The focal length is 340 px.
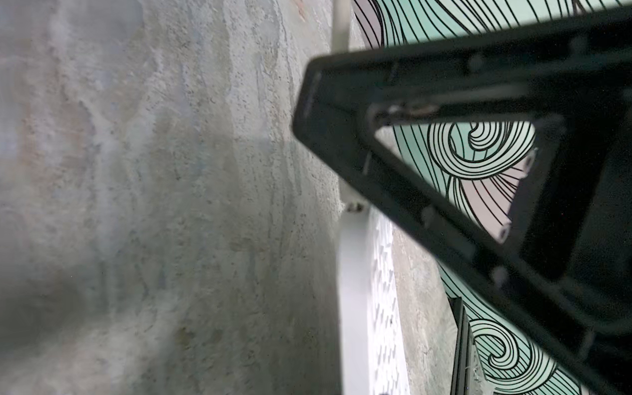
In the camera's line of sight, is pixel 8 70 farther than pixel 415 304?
No

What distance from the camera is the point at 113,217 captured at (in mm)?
122

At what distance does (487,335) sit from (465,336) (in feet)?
0.227

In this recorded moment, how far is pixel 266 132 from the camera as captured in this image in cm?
20.3

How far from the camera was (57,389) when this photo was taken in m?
0.097

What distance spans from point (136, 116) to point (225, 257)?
0.062 meters

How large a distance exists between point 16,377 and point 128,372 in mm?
26

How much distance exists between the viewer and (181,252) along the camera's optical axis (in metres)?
0.137

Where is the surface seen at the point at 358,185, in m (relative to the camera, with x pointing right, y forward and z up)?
(0.009, 0.069, 0.002)

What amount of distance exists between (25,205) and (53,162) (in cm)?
1.5

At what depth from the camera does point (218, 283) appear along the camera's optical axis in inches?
5.76

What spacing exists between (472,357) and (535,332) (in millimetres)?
490

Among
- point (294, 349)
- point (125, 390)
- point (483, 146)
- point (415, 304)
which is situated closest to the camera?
point (125, 390)

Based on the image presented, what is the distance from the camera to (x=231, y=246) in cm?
15.8

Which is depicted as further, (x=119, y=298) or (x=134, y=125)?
(x=134, y=125)

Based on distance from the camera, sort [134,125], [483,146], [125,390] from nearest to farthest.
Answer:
[125,390]
[134,125]
[483,146]

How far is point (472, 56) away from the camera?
0.199 feet

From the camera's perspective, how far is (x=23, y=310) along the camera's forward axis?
97mm

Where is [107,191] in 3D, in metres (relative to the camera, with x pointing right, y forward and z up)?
(-0.068, 0.123, 0.001)

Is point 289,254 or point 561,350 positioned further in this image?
point 289,254

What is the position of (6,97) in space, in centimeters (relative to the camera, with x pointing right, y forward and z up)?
(-8.6, 10.9, 2.6)

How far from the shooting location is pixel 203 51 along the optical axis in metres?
0.180

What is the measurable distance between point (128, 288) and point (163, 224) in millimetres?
25
